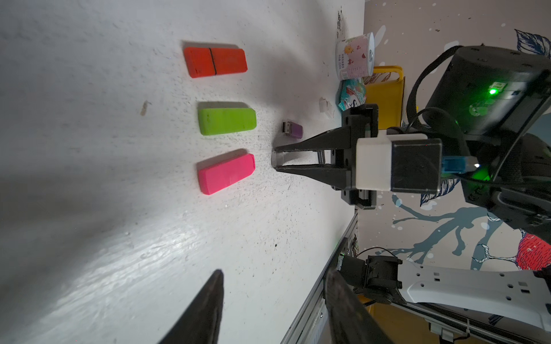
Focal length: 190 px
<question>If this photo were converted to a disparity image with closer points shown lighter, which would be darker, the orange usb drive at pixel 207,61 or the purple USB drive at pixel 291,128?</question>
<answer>The purple USB drive</answer>
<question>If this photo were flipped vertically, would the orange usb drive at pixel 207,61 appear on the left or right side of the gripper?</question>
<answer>Left</answer>
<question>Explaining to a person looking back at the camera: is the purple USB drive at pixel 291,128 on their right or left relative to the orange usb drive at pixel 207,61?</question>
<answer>Left</answer>
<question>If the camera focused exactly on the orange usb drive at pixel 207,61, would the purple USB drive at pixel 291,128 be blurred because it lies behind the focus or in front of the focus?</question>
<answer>Behind the focus</answer>
